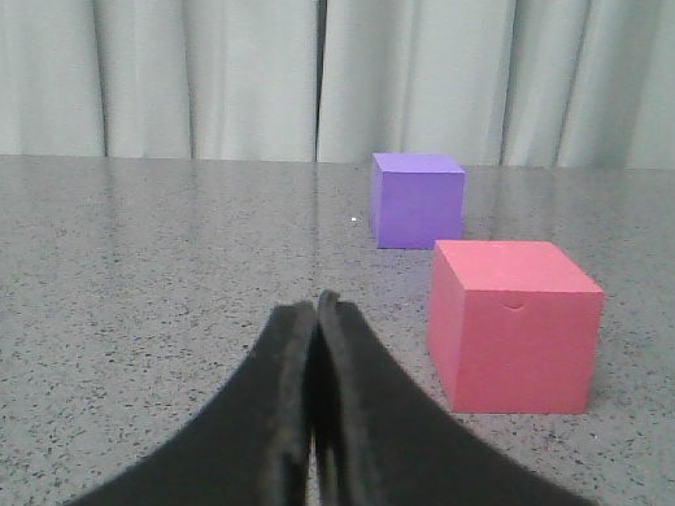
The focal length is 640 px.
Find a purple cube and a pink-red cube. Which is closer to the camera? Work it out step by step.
Purple cube: pixel (414, 187), depth ≈ 46.2 cm
Pink-red cube: pixel (513, 305), depth ≈ 27.3 cm
Depths: 27.3 < 46.2
Closer to the camera: pink-red cube
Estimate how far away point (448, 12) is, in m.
0.663
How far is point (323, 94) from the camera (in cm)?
69.4
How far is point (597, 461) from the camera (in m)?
0.261
